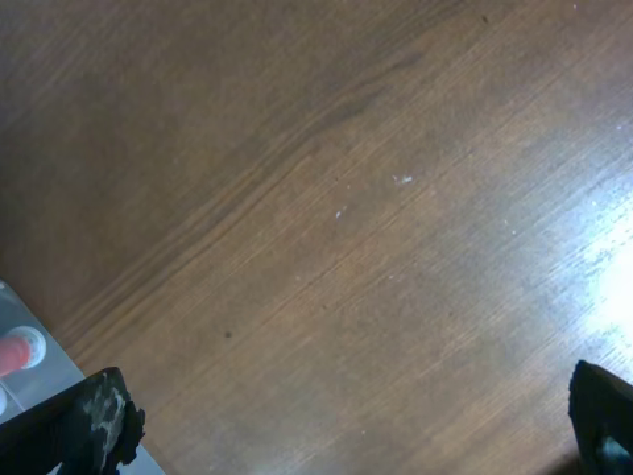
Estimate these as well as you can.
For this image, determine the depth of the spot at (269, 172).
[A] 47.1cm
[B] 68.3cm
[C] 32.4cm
[C]
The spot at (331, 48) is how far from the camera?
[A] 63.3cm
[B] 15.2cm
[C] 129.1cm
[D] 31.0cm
[D]
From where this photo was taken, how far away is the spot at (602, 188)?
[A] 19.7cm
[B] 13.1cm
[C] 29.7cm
[C]
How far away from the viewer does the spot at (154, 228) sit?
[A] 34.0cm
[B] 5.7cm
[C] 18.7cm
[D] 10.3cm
[A]
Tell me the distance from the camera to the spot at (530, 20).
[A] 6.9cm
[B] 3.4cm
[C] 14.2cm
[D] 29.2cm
[D]
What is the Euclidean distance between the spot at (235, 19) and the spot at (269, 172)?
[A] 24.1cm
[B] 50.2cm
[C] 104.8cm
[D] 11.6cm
[D]
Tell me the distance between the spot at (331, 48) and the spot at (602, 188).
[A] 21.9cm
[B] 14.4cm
[A]
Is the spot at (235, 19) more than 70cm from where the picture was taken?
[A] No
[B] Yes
[A]
